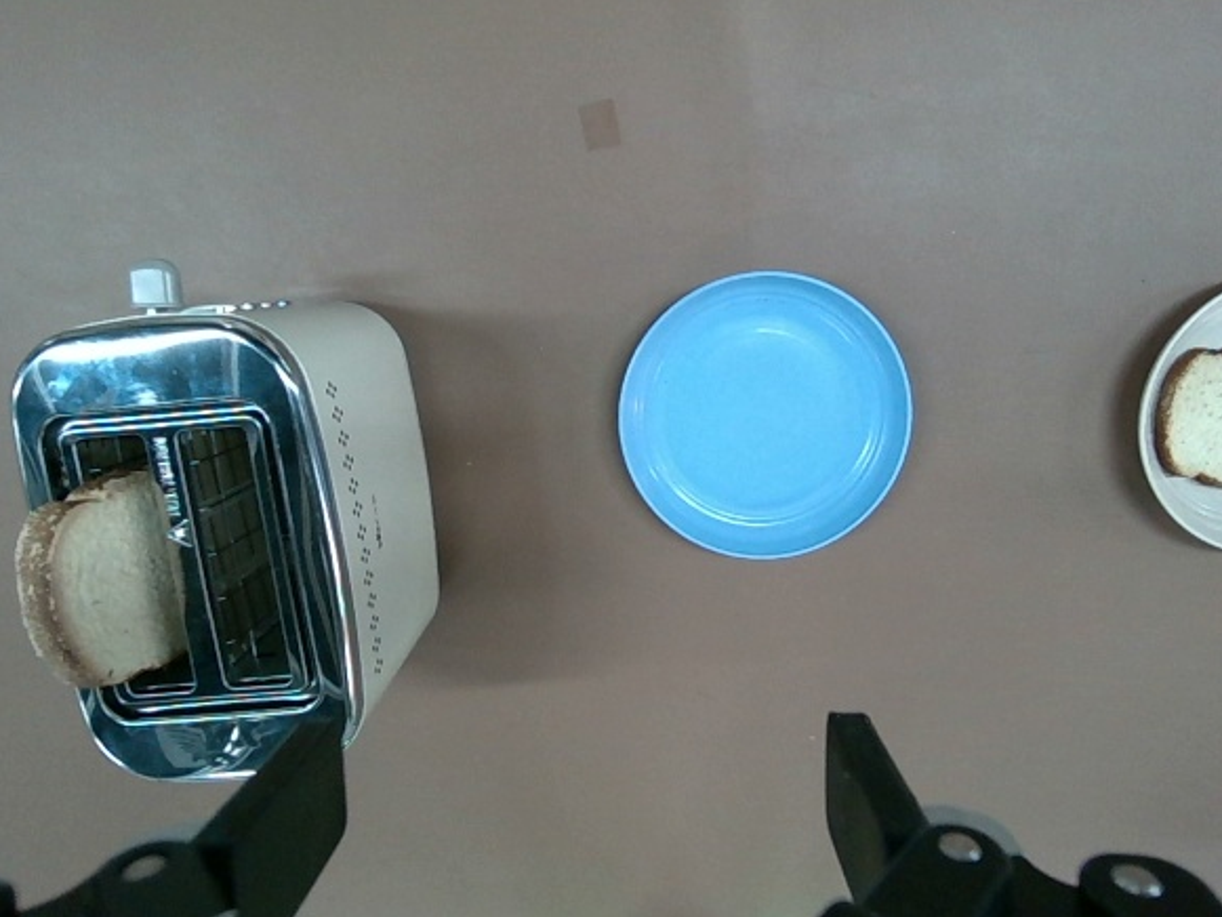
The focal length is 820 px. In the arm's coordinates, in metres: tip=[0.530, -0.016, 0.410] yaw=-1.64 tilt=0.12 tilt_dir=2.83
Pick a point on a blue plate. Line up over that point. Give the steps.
Blue plate: at (764, 419)
Spot straight below the gripper: (644, 395)
Error right in the picture ≈ 0.084 m
Error up in the picture ≈ -0.019 m
Picture right, in the arm's axes = (cos(yaw), sin(yaw)) = (cos(-1.64), sin(-1.64)) = (-0.069, -0.998)
Picture up, in the arm's axes = (-sin(yaw), cos(yaw)) = (0.998, -0.069)
Move = error right × picture right + error up × picture up = 0.084 × (-0.069, -0.998) + (-0.019) × (0.998, -0.069) = (-0.025, -0.083) m
Target = tip + move = (0.530, -0.016) + (-0.025, -0.083) = (0.505, -0.099) m
Length of the move = √((-0.025)² + (-0.083)²) = 0.087 m
Lined up to begin with (within 0.02 m)? 0.087 ≥ 0.02, so no
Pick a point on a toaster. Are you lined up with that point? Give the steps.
Toaster: at (268, 413)
Spot straight below the gripper: (644, 395)
Error right in the picture ≈ -0.179 m
Error up in the picture ≈ 0.022 m (measured in the arm's xy plane; from this camera angle, the point appears below the landing spot)
Picture right, in the arm's axes = (cos(yaw), sin(yaw)) = (cos(-1.64), sin(-1.64)) = (-0.069, -0.998)
Picture up, in the arm's axes = (-sin(yaw), cos(yaw)) = (0.998, -0.069)
Move = error right × picture right + error up × picture up = -0.179 × (-0.069, -0.998) + 0.022 × (0.998, -0.069) = (0.034, 0.177) m
Target = tip + move = (0.530, -0.016) + (0.034, 0.177) = (0.564, 0.161) m
Length of the move = √(0.034² + 0.177²) = 0.180 m
Lined up (within 0.02 m)? 0.180 ≥ 0.02, so no
